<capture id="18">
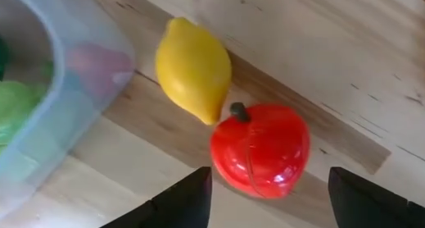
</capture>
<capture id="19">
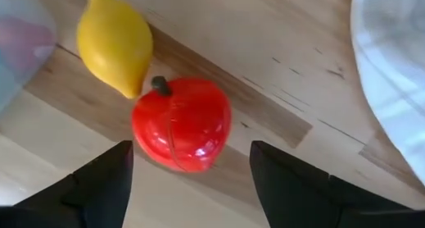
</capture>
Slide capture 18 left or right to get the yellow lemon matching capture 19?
Left.
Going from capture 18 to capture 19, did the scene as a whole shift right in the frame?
No.
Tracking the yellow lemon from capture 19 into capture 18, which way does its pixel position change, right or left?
Right.
